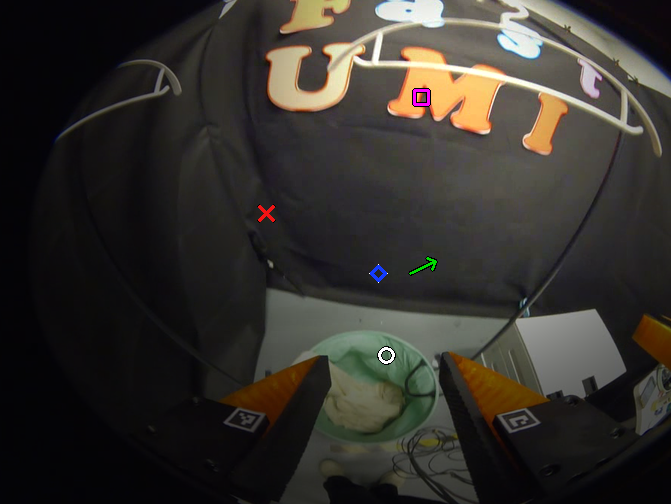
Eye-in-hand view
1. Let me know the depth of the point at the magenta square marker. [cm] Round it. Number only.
55
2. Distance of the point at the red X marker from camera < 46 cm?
nope
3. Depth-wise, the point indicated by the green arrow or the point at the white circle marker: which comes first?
point at the white circle marker
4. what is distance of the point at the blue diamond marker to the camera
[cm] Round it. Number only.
108
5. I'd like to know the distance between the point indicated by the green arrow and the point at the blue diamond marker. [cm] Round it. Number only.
27
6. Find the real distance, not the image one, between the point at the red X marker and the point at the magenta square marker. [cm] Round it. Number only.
74
